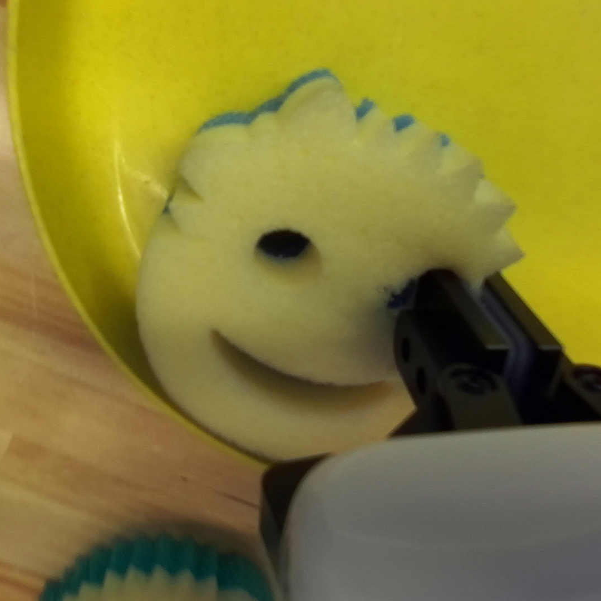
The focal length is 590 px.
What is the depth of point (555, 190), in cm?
17.7
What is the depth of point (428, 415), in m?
0.111
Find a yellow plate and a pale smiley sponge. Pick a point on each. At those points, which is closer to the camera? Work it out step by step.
Yellow plate: at (592, 92), depth ≈ 16.4 cm
Pale smiley sponge: at (332, 201), depth ≈ 13.8 cm
Comparison: 13.8 < 16.4
Closer: pale smiley sponge
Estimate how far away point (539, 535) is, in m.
0.065
